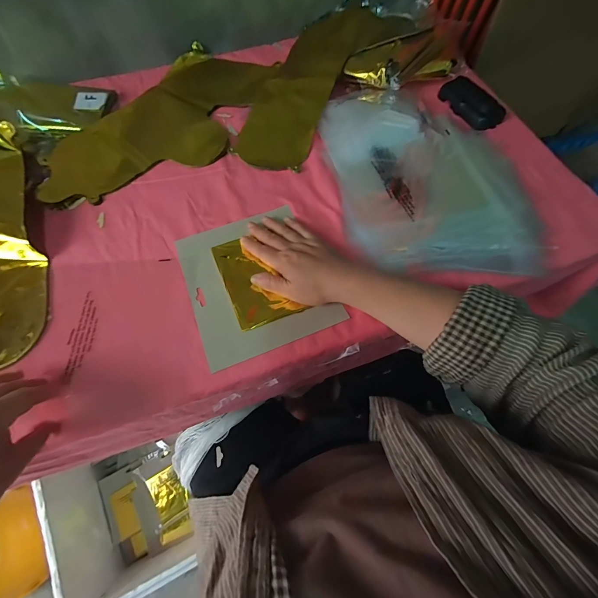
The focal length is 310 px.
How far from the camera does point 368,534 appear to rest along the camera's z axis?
203 mm

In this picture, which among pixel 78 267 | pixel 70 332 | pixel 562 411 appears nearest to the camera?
pixel 562 411

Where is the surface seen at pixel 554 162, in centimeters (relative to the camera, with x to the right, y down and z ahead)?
(35.9, -19.2, 43.5)

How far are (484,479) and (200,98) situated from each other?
638mm

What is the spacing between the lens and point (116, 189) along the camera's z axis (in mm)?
452

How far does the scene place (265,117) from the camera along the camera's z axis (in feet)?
1.651

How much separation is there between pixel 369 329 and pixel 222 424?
0.921 ft

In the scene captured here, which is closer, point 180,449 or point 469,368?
point 469,368

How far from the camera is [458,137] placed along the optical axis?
1.514 feet

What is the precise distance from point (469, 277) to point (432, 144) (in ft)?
0.714

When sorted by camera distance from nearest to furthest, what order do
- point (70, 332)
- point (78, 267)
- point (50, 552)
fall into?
1. point (70, 332)
2. point (78, 267)
3. point (50, 552)

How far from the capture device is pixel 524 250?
37.5 centimetres

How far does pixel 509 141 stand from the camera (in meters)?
0.468

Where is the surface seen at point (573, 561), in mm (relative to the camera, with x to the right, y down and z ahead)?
(134, 127, 156)

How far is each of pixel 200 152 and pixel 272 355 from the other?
348 millimetres

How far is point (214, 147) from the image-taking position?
486 mm

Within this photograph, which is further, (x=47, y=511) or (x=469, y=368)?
(x=47, y=511)

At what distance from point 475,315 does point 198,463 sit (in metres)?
0.423

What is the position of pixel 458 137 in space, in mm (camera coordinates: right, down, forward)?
(239, -242, 461)

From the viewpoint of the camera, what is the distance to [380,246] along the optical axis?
0.391 metres

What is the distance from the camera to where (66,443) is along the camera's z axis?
31.0cm

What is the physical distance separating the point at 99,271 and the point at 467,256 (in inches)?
18.12

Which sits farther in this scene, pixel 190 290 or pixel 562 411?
pixel 190 290
